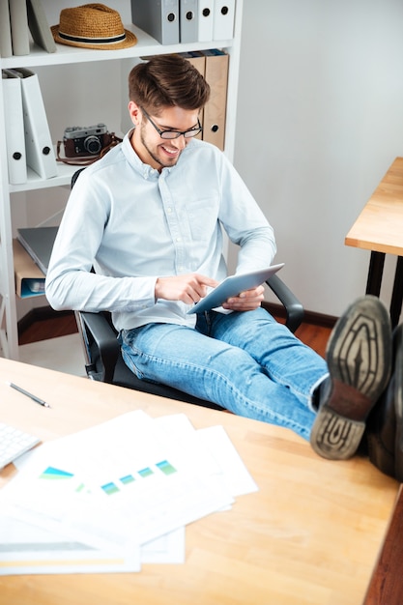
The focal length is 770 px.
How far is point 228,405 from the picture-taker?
1.76 meters

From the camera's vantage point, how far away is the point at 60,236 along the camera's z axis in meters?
2.00

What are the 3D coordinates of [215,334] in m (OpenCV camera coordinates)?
(0.04, 0.09, 2.09)

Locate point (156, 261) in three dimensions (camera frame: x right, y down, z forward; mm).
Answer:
(-124, -112, 2115)

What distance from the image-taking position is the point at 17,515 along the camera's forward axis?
124cm

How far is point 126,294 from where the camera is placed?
6.39ft

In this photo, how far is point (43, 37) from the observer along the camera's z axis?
2.26 m

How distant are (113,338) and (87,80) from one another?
1382 millimetres

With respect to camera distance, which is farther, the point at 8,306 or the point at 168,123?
the point at 8,306

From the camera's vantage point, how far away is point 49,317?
3.31m

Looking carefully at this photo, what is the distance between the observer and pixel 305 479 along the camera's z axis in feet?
4.38

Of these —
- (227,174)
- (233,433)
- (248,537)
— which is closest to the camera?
(248,537)

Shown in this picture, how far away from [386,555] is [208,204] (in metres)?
1.11

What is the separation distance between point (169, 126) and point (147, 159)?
0.15 meters

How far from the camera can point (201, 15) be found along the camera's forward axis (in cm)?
247

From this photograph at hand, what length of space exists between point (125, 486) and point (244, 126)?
2.08m

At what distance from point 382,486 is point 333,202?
1.89m

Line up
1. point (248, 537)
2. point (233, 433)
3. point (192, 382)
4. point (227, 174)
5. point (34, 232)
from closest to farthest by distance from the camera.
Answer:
1. point (248, 537)
2. point (233, 433)
3. point (192, 382)
4. point (227, 174)
5. point (34, 232)

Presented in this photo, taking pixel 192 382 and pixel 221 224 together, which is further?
pixel 221 224

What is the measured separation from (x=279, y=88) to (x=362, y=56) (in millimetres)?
340

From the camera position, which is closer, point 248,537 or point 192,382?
point 248,537

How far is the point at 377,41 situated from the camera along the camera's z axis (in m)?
2.76

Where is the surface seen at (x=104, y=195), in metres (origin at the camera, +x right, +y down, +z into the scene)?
(-0.25, -0.28, 2.03)
